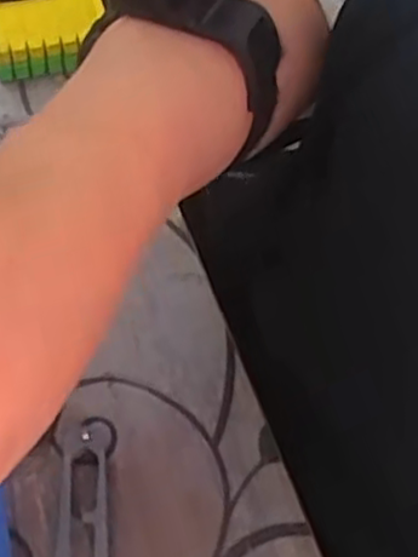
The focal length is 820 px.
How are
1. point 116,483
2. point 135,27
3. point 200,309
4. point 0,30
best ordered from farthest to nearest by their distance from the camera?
point 0,30 → point 200,309 → point 116,483 → point 135,27

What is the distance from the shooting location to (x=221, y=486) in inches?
14.57

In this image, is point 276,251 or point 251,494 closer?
point 251,494

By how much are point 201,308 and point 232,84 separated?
0.501ft

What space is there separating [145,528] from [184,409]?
0.058 m

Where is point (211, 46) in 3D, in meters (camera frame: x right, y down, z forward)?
(0.001, -0.086, 0.295)

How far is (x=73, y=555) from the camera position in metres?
0.345

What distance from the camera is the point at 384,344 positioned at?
1.214ft

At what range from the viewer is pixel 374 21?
0.309m

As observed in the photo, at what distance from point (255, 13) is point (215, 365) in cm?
17.4

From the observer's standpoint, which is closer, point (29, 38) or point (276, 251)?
point (276, 251)

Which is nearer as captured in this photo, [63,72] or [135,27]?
[135,27]

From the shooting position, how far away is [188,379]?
402 mm

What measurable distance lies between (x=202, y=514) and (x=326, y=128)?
17.5 cm

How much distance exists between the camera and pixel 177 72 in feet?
0.902

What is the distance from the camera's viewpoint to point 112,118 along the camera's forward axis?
252 millimetres

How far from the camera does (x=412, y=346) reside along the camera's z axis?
0.354 metres

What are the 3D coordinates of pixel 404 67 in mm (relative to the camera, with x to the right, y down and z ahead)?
(75, -81, 311)

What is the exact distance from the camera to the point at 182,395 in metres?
0.397

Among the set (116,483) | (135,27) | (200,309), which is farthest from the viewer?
(200,309)

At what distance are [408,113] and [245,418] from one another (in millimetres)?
161

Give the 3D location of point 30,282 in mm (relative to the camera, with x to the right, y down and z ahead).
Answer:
(-44, 1, 202)

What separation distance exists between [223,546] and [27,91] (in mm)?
310
